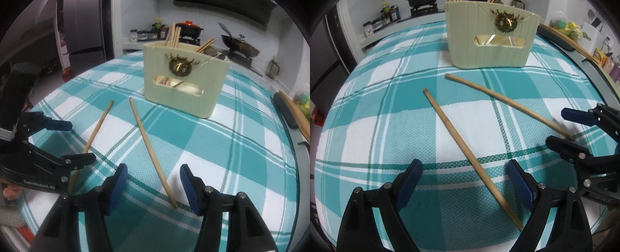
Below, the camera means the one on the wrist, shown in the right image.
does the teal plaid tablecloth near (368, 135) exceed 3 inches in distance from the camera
yes
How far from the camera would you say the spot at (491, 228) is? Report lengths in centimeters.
8.2 centimeters
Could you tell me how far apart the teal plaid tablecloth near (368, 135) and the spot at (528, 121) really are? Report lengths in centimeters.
22.5 centimeters
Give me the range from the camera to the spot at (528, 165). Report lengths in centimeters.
11.3 centimeters
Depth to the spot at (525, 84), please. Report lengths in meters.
0.175 meters
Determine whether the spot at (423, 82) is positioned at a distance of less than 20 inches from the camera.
yes
